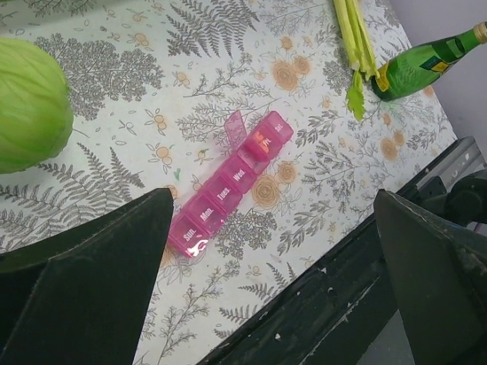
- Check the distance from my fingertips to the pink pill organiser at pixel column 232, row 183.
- Roughly 22.5cm.
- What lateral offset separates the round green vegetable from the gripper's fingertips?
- 16.1cm left.
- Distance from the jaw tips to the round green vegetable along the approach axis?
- Roughly 8.3cm.
